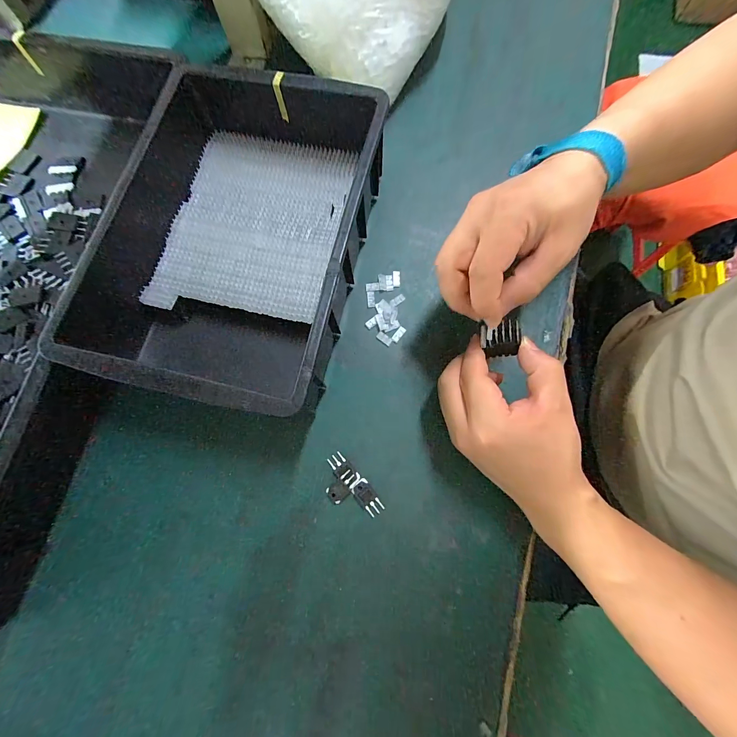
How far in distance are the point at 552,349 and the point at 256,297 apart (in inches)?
10.96

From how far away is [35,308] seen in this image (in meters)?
0.320

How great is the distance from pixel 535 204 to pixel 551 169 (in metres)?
0.050

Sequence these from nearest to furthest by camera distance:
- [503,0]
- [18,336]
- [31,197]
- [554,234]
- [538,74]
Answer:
[554,234] < [18,336] < [31,197] < [503,0] < [538,74]

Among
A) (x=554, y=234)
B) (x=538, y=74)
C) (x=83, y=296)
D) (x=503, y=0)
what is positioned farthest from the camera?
(x=538, y=74)

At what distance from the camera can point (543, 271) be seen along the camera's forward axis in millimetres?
215

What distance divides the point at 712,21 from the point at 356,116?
91.20 inches

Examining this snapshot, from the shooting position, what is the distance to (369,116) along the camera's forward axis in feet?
0.950

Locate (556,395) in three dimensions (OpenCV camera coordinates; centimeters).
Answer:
(13.0, 1.9, 22.2)

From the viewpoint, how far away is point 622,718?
2.653 ft

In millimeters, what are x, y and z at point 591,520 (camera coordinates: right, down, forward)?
(148, 101, 212)

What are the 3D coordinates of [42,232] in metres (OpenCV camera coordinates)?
(-0.351, -0.146, 0.345)

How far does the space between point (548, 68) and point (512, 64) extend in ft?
0.427

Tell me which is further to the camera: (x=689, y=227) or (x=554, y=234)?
(x=689, y=227)

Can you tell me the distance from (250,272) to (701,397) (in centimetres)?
38.8

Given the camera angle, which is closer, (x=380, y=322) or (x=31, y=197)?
(x=380, y=322)

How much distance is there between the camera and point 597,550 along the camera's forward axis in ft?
0.698

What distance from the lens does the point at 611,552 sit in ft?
0.680

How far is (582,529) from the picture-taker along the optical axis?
0.216 m

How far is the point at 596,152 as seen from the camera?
215mm

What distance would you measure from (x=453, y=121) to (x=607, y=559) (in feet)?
3.510

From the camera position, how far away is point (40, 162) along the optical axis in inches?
14.57

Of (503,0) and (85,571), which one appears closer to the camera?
(85,571)
